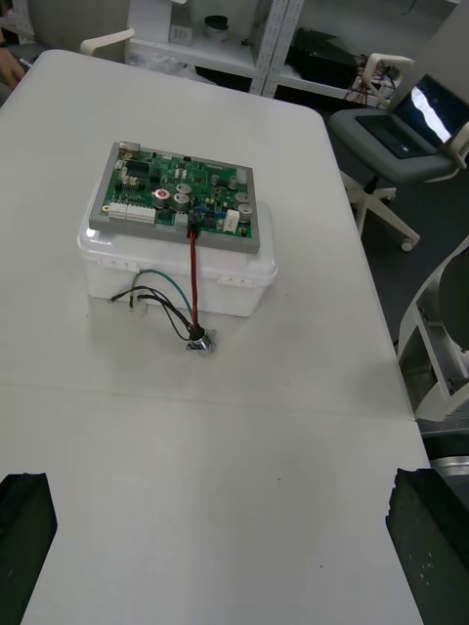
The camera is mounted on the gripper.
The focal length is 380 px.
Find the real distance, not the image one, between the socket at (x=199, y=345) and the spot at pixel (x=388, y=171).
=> Roughly 132.2 centimetres
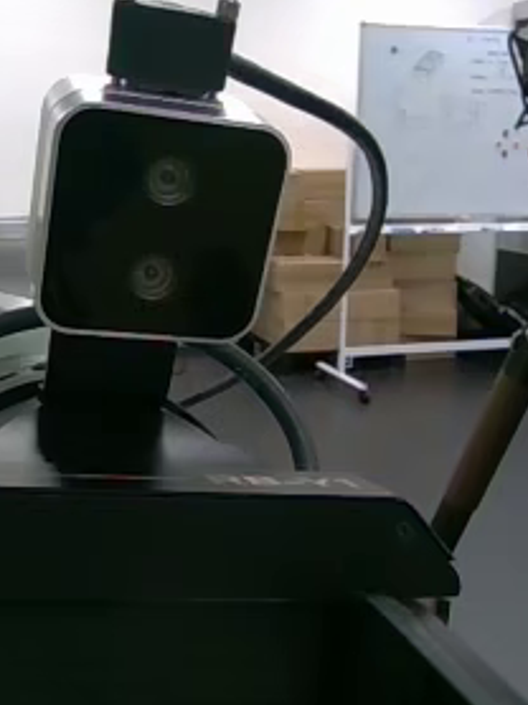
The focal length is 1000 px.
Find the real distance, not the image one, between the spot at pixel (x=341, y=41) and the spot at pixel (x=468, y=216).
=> Roughly 129.1 centimetres
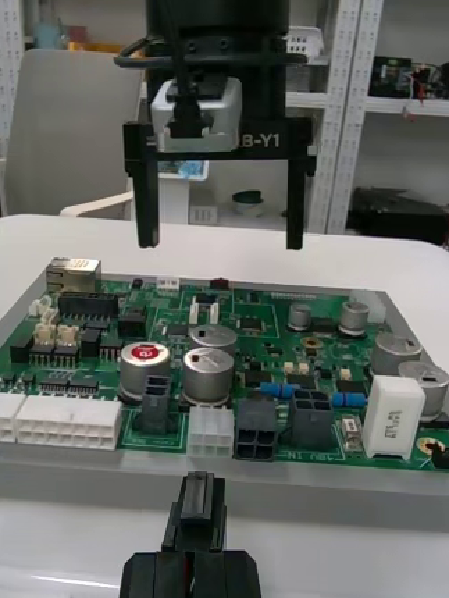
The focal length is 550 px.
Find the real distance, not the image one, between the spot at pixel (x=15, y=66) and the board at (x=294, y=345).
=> Roughly 253.4 centimetres
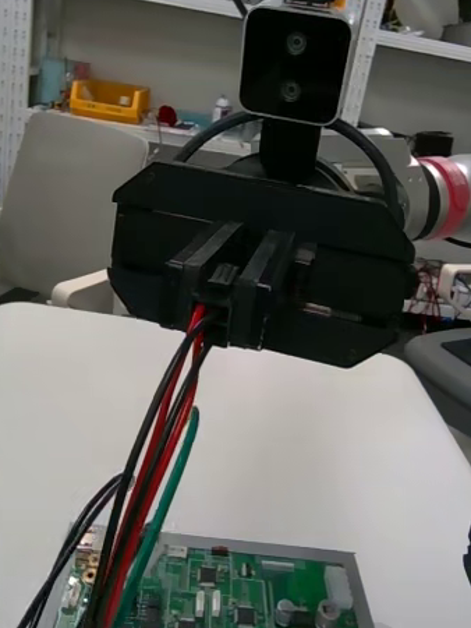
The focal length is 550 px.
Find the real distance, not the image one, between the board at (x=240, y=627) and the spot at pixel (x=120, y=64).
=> Roughly 286.9 centimetres
